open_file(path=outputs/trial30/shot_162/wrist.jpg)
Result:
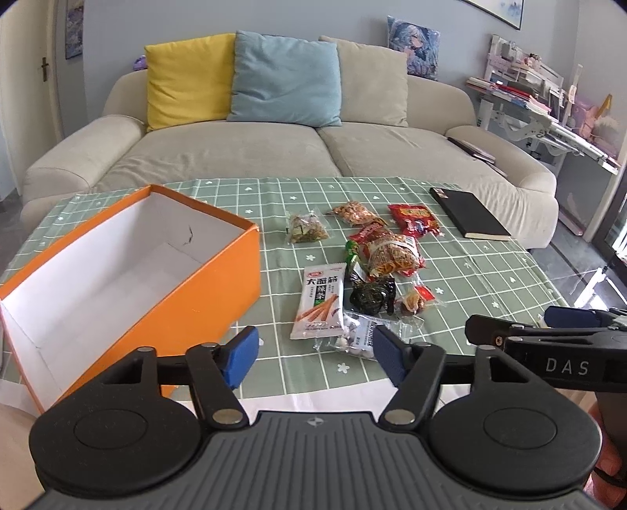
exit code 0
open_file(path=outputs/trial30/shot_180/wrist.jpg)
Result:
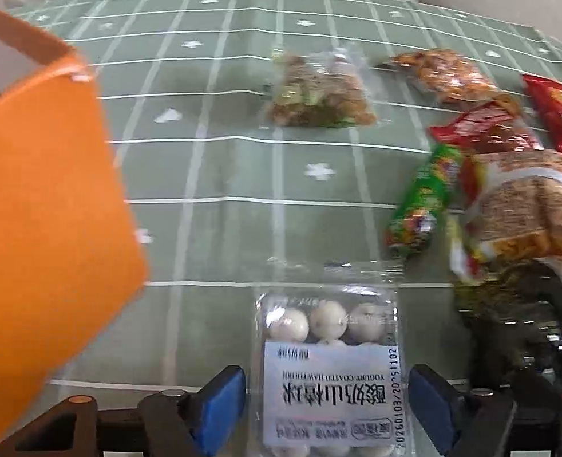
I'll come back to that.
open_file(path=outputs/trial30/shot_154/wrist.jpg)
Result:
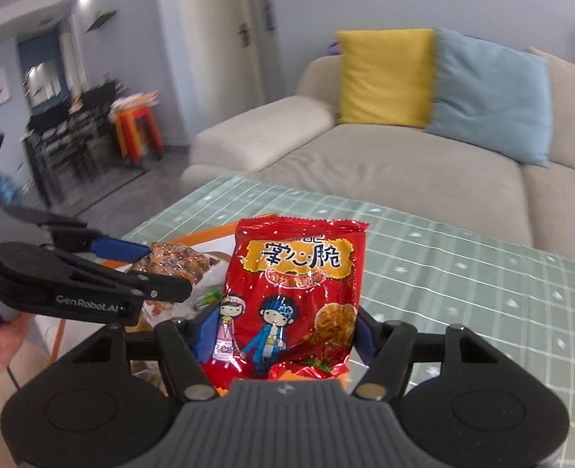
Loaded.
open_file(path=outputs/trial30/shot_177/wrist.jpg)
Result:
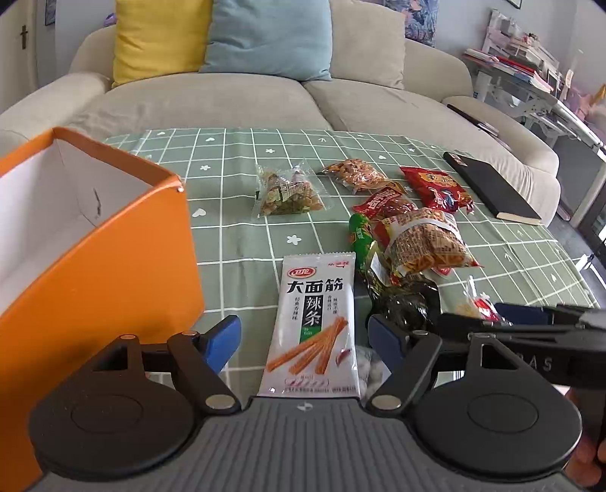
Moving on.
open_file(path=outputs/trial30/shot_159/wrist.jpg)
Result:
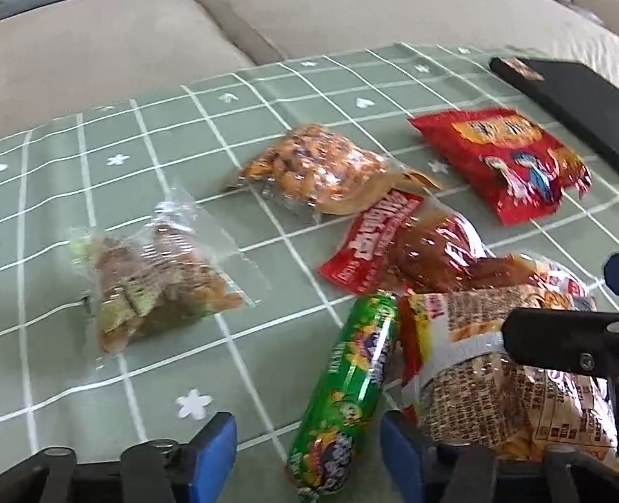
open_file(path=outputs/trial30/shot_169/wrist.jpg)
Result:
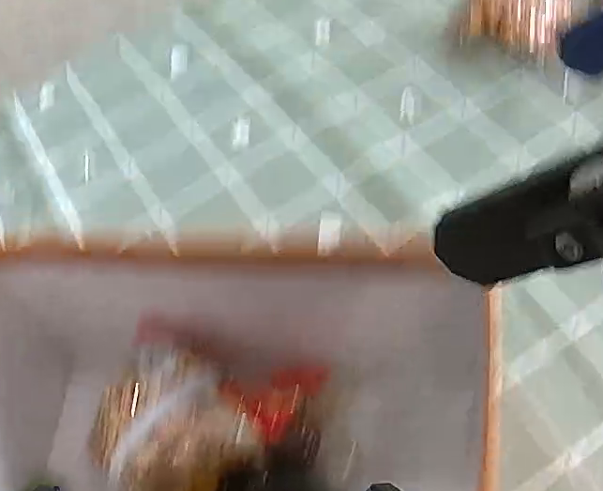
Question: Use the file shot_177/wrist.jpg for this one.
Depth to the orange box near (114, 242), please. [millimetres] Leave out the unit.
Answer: 96

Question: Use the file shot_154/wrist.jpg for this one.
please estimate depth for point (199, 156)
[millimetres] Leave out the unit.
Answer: 904

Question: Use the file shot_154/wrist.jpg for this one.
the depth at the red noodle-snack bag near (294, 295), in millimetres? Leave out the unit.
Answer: 126

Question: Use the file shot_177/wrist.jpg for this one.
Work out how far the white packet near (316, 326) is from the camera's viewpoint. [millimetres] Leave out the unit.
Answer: 184

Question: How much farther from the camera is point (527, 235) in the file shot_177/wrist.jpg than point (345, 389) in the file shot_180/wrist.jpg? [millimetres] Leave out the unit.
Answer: 229

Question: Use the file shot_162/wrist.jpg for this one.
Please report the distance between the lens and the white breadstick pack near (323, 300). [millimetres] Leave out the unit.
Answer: 363

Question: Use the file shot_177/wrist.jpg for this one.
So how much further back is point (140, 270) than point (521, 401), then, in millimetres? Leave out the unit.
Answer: 70

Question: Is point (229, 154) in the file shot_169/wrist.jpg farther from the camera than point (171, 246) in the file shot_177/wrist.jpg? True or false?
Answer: true

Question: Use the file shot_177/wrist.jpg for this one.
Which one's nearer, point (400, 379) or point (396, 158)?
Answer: point (400, 379)

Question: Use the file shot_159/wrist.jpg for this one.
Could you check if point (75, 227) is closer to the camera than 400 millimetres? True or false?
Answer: true

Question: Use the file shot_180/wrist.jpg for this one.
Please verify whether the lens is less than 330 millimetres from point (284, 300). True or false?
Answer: true

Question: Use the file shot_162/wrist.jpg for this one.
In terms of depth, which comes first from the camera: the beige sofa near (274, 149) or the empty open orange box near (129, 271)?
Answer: empty open orange box

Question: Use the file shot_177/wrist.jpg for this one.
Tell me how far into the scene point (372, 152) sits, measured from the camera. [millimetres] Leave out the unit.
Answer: 450

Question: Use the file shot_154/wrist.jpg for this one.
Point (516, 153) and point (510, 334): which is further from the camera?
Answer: point (516, 153)

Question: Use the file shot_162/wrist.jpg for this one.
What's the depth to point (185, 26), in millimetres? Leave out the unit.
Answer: 949

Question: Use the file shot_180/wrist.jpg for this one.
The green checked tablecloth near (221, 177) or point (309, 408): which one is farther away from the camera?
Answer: green checked tablecloth near (221, 177)

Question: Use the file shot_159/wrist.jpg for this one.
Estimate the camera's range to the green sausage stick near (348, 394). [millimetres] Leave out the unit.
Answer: 156

